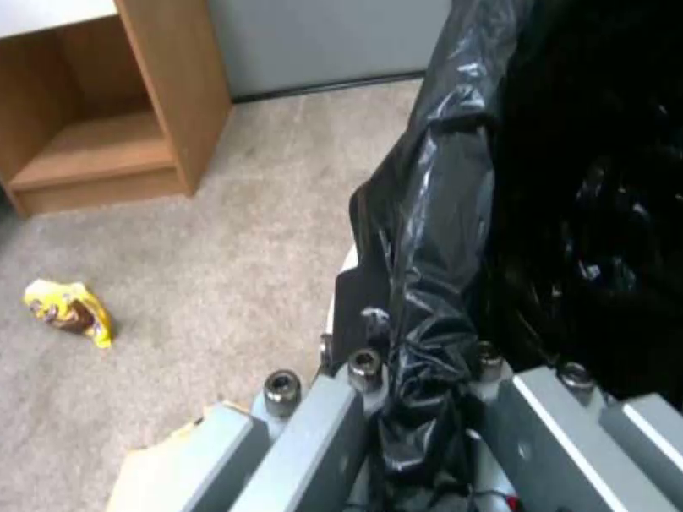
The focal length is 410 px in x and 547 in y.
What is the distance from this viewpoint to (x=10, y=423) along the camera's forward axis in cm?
52.1

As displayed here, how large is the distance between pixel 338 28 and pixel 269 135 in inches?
9.51

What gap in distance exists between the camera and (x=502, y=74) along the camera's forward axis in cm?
9.9

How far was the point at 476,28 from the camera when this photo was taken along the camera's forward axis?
10.1cm

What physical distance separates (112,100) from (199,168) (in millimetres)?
343

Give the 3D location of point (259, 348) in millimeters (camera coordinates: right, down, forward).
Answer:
(-105, 90, 522)

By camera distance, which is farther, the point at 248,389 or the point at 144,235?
the point at 144,235

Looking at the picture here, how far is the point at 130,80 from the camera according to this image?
96.5 cm

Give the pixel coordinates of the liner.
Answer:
(614, 154)

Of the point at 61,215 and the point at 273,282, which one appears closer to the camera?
the point at 273,282

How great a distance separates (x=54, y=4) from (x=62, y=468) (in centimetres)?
55.4

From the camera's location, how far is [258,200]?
2.408ft

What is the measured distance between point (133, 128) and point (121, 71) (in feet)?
0.57

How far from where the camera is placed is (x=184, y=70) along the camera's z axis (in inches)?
31.74

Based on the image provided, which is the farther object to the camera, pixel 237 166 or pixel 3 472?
pixel 237 166

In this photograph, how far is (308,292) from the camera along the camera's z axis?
1.863ft

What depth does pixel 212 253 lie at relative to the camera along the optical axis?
0.66 metres

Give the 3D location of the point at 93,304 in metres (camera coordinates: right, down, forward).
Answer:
(-0.363, 0.054, 0.593)
